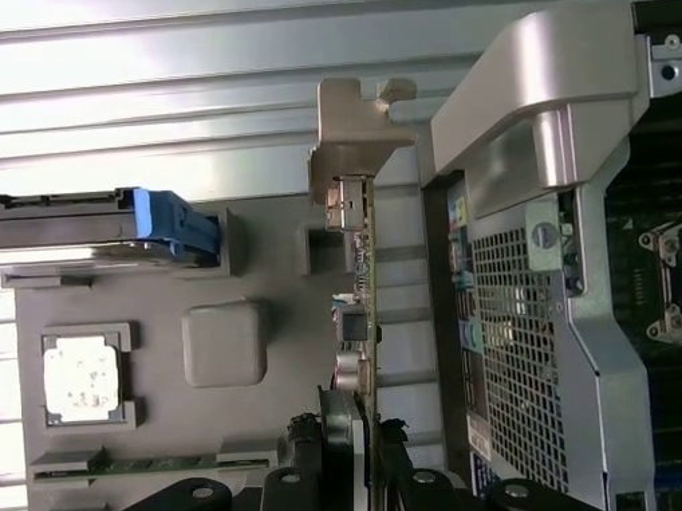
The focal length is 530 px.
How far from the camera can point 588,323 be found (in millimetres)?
184

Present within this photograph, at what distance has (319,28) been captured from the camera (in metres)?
0.344

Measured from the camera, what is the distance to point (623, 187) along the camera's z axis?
0.325 metres

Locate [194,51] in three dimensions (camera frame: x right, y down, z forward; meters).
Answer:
(-0.094, -0.130, 0.339)

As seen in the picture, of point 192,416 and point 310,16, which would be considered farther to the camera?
point 310,16

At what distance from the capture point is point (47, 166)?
0.332 metres

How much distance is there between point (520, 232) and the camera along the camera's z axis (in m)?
0.220

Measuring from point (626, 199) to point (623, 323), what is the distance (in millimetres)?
76

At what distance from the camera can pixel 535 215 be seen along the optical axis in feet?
0.613

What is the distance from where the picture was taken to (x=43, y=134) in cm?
33.2

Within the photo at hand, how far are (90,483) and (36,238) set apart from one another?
18.5 cm

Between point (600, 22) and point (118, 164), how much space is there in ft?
0.906

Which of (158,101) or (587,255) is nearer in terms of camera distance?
(587,255)

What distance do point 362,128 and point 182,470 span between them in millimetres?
246

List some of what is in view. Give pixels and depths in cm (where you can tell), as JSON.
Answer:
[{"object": "processor chip", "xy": [81, 378], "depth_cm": 30.2}, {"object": "memory stick", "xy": [149, 460], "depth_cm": 31.0}, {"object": "open computer case", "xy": [521, 315], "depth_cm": 22.6}, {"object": "hard drive", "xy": [55, 219], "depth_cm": 17.6}, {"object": "grey tray", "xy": [160, 305], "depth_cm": 32.3}, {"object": "gpu", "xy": [355, 264]}]

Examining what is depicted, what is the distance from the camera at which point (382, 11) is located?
346 millimetres

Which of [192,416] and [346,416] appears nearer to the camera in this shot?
[346,416]

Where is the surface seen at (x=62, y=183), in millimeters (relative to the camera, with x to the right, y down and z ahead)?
(-178, -46, 331)
